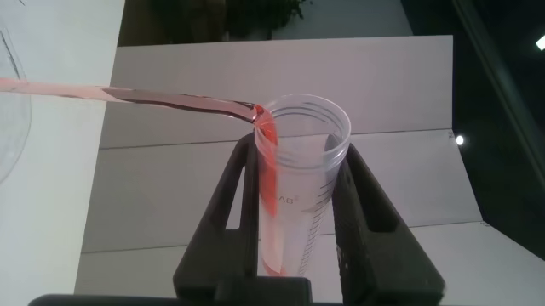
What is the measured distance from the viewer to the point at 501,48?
2895mm

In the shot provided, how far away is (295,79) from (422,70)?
56.9cm

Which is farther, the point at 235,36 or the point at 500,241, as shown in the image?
the point at 235,36

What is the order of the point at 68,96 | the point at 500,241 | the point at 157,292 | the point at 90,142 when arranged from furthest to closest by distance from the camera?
the point at 500,241 > the point at 157,292 > the point at 90,142 > the point at 68,96

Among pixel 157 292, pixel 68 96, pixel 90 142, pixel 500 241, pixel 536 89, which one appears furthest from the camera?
pixel 536 89

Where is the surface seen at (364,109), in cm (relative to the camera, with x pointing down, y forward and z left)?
(-20.2, 119.0, -40.7)

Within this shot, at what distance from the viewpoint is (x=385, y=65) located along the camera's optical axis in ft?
3.897

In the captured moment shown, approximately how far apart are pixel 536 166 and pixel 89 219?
3.070 metres

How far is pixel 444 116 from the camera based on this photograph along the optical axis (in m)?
1.228

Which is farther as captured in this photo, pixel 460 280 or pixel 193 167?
pixel 193 167

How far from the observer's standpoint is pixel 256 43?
3.709 ft

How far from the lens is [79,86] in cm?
29.7

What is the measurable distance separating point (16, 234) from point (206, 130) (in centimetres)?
92.5

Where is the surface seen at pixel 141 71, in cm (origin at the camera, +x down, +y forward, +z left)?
(-33.6, 109.5, 51.3)

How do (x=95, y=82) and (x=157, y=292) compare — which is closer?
(x=95, y=82)

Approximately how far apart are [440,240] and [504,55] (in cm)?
296.5

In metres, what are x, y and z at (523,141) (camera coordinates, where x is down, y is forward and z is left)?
(-0.123, 2.325, -2.150)

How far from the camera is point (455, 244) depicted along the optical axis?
0.961 m

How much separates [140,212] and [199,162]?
0.277 m

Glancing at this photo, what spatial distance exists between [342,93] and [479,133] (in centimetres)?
242.8

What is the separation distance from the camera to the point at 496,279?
31.47 inches

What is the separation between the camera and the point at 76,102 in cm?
29.4

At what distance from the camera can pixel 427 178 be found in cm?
115.8
